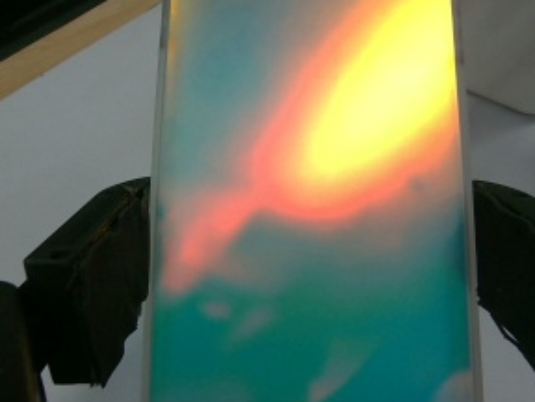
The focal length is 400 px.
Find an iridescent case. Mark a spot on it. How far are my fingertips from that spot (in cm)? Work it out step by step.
Where the fingertips would meet: pixel (305, 217), depth ≈ 11.4 cm
Iridescent case: pixel (313, 308), depth ≈ 7.9 cm
Forward = object depth − fingertip depth = 7.9 − 11.4 = -3.5 cm
Right of the fingertips ≈ -0.1 cm
Down from the fingertips ≈ 1.6 cm
Distance = √(forward² + right² + down²) = √((-3.5)² + (-0.1)² + 1.6²) = 3.8 cm
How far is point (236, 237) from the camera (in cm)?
8.1
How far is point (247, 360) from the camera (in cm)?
7.8
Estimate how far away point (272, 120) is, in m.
0.084
